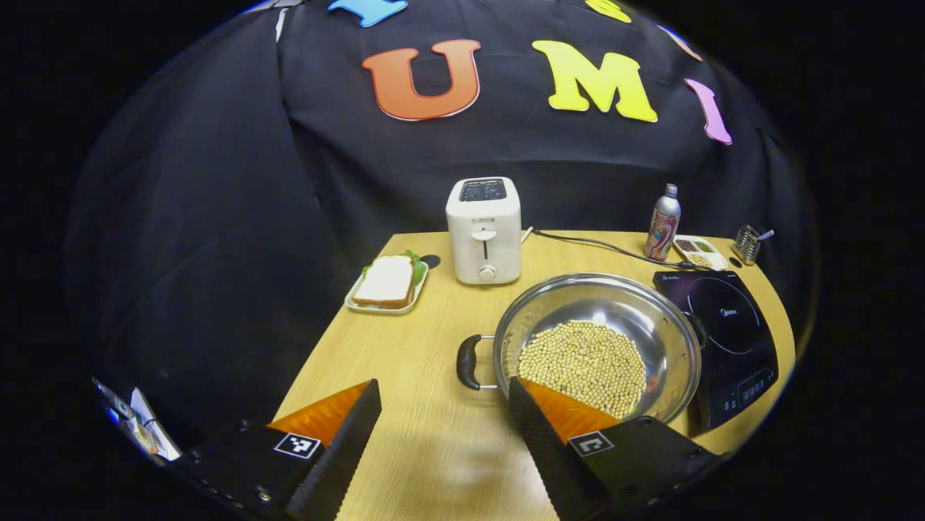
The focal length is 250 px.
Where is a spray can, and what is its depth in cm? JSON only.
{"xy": [657, 251], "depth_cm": 40.8}
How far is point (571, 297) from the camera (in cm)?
33.2
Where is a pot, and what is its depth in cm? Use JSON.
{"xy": [607, 299], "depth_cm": 31.6}
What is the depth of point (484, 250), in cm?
41.0
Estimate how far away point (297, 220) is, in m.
0.626
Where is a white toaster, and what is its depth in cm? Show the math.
Pixel: (484, 203)
Endpoints: (449, 233), (520, 228)
Apparent span = sqrt((520 - 449)**2 + (233 - 228)**2) = 71 px
Physical span ~ 11.5 cm
Distance = focal length * physical span / apparent span = 250 * 11.5 / 71 = 40.5 cm
